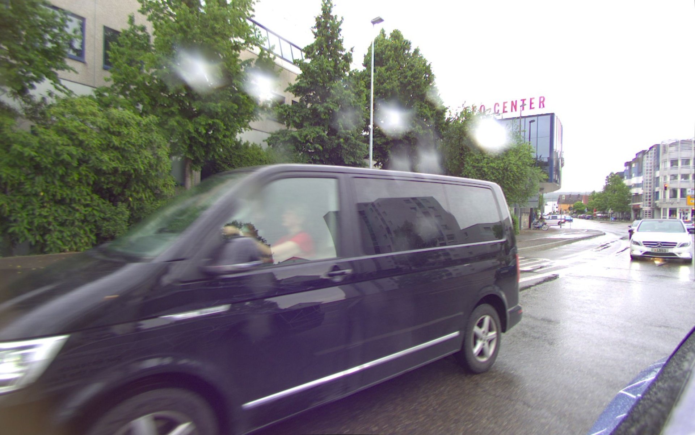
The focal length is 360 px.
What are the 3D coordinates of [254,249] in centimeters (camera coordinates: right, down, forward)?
(-81, 32, 332)

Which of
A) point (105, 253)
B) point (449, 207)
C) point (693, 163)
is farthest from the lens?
point (693, 163)

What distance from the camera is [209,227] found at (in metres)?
1.96

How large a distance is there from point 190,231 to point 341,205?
1063mm

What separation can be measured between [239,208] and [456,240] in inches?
84.7

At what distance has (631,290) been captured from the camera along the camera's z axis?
7.54 m

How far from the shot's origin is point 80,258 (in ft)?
7.52

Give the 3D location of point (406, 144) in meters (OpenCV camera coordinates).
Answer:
(4.77, -4.95, 26.82)

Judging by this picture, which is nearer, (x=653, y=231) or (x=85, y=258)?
(x=85, y=258)

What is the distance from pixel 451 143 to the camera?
92.9 feet

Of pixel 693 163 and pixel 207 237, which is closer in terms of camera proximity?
pixel 207 237

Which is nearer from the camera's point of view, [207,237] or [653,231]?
[207,237]

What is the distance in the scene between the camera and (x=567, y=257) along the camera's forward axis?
44.7 ft

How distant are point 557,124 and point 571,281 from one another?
34348mm

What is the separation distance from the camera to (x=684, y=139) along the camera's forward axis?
75.3m

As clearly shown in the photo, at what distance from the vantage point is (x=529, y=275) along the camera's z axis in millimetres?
9384

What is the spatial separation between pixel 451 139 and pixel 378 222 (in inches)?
1116

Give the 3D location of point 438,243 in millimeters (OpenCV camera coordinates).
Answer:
(830, 248, 3121)

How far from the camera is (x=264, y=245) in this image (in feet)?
10.7

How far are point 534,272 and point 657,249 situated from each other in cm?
679

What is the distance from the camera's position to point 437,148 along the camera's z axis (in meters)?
31.0

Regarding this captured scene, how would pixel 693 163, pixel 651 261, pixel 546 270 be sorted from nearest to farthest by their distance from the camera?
pixel 546 270 → pixel 651 261 → pixel 693 163

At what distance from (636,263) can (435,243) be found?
12.8m
